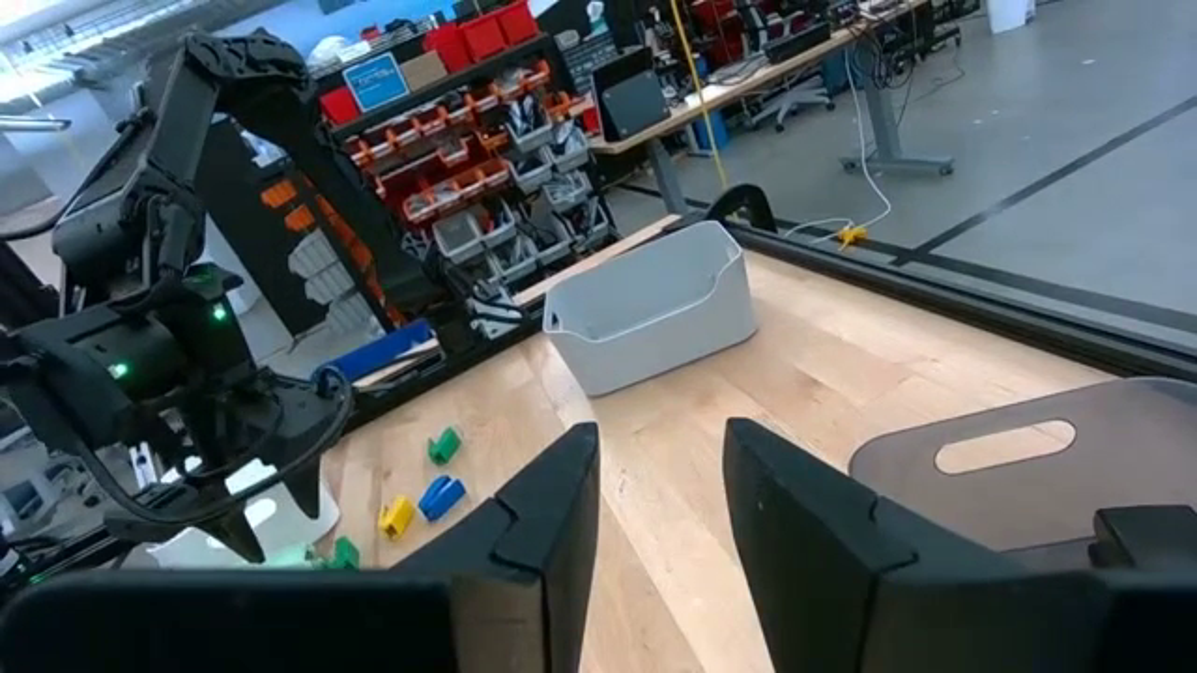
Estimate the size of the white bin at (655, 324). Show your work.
Real size ≈ 17.9 cm
Edges: (557, 347), (744, 272)
Size in the image = √((744 - 557)² + (347 - 272)²) = 201 px
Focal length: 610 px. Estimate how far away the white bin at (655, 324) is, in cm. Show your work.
Distance = focal length · real size / size in the image = 610 · 17.9 / 201 = 54.3 cm
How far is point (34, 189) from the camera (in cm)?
396.4
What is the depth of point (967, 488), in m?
0.28
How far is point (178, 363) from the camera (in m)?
0.38
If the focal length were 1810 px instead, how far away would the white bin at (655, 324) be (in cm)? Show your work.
Distance = focal length · real size / size in the image = 1810 · 17.9 / 201 = 161.2 cm
